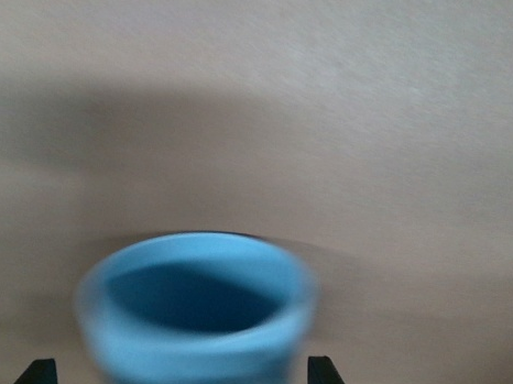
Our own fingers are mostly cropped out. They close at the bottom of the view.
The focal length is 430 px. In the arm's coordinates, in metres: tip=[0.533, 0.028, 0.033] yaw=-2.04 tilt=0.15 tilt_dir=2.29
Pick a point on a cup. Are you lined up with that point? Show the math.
Cup: pixel (193, 320)
Going straight down, the gripper lands at: (183, 367)
Error right in the image ≈ 0.002 m
Error up in the image ≈ 0.009 m
Image right, in the arm's axes = (cos(yaw), sin(yaw)) = (cos(-2.04), sin(-2.04)) = (-0.452, -0.892)
Image up, in the arm's axes = (-sin(yaw), cos(yaw)) = (0.892, -0.452)
Move = error right × image right + error up × image up = 0.002 × (-0.452, -0.892) + 0.009 × (0.892, -0.452) = (0.007, -0.006) m
Goal = tip + move = (0.533, 0.028) + (0.007, -0.006) = (0.540, 0.022) m
Length of the move = √(0.007² + (-0.006)²) = 0.009 m
Lined up (within 0.02 m)? 0.009 < 0.02, so yes
